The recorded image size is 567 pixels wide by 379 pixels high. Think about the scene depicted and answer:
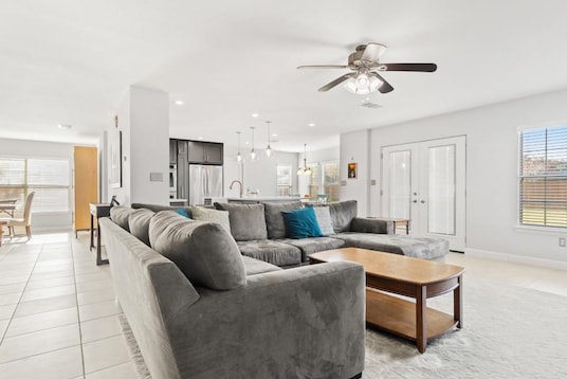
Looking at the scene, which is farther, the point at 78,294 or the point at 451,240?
the point at 451,240

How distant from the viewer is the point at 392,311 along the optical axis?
2419 millimetres

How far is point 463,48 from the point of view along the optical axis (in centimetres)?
299

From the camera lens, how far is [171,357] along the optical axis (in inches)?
44.4

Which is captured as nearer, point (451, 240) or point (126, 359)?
point (126, 359)

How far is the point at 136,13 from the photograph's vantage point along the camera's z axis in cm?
253

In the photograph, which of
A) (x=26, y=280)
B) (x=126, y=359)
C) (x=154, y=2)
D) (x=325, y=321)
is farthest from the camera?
(x=26, y=280)

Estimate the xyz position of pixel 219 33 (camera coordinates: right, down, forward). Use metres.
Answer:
(-0.55, -1.34, 2.80)

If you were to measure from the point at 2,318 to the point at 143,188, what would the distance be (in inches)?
80.7

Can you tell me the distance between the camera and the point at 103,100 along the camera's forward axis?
486 cm

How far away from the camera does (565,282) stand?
3.48 m

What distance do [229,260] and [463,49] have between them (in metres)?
3.08

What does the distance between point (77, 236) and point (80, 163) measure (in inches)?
69.2

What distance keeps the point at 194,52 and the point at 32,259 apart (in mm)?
4020

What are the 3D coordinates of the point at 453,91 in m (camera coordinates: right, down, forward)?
(2.32, -1.33, 4.27)

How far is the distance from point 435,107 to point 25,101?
20.9ft

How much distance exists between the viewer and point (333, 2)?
233 cm

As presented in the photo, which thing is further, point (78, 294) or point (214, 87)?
point (214, 87)

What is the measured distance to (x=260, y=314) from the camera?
4.30 ft

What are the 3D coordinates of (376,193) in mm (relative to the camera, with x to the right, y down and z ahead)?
(2021, 87, 6802)

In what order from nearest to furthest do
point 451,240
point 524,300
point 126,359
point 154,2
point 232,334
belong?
1. point 232,334
2. point 126,359
3. point 154,2
4. point 524,300
5. point 451,240

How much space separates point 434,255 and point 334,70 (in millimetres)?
2364

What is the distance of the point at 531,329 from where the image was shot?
2.23 m
